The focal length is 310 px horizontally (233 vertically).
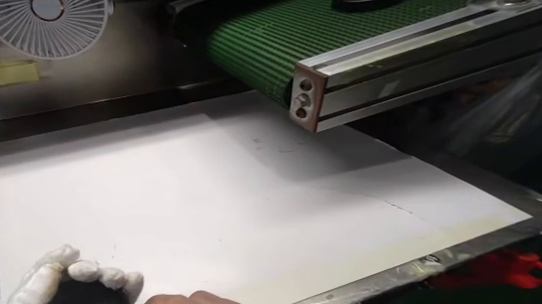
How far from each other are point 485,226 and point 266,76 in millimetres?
318

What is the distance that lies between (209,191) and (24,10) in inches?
14.02

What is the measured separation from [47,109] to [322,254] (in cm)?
56.1

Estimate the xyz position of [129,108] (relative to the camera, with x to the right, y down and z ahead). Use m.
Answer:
(-0.280, -0.126, 0.611)

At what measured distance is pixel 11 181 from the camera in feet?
1.11

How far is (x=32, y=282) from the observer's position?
0.14 m

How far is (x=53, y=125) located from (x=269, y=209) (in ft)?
1.60

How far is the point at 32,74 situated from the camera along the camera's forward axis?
1.480 feet

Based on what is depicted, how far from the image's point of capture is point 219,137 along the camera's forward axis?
1.688ft

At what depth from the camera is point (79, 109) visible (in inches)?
22.43

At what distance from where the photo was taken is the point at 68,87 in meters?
0.52

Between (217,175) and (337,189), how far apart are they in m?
0.15

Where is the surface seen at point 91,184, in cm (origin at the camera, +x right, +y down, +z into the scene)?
(-22.8, 5.4, 36.7)

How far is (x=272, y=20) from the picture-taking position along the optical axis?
402mm

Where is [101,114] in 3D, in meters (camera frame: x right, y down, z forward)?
(-0.336, -0.113, 0.593)

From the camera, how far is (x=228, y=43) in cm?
39.5

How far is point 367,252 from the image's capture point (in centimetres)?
37.3
